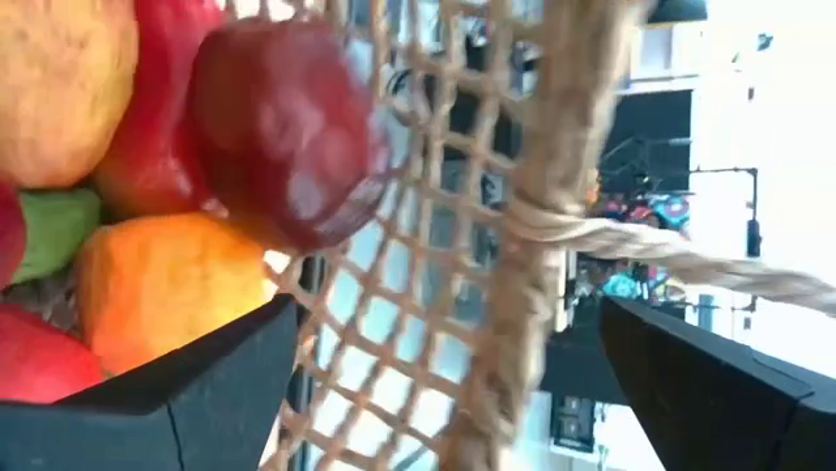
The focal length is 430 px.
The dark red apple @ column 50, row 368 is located thirteen centimetres from the end effector's fingertips.
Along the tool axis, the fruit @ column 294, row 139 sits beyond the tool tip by six centimetres.
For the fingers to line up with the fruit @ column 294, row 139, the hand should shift five centimetres left.
